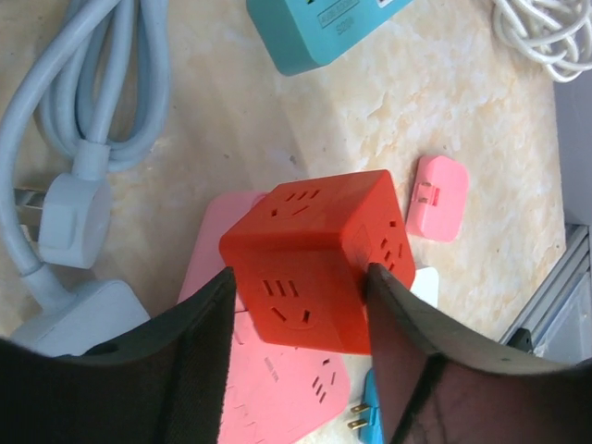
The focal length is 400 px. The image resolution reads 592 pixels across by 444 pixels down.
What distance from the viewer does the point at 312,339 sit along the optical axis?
157mm

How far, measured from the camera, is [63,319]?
5.80 inches

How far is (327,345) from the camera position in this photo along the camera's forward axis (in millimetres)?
155

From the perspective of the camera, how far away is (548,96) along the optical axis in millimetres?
446

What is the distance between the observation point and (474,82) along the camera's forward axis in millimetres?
353

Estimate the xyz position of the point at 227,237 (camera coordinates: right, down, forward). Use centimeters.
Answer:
(-2.8, 0.6, 16.1)

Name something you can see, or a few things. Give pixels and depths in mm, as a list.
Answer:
- pink power strip (273, 389): 195 mm
- orange-red cube socket (311, 244): 138 mm

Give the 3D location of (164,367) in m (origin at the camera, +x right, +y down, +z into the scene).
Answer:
(-0.021, 0.023, 0.064)

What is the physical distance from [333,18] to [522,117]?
302mm

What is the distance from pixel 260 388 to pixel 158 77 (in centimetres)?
14.6

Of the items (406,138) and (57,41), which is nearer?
(57,41)

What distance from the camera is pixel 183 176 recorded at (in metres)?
0.201

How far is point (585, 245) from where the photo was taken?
1.899ft

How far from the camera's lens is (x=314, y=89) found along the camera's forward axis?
24.4cm

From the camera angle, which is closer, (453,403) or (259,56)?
(453,403)

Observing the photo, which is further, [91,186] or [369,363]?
[369,363]

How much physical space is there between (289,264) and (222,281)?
0.099ft

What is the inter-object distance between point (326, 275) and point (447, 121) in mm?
248
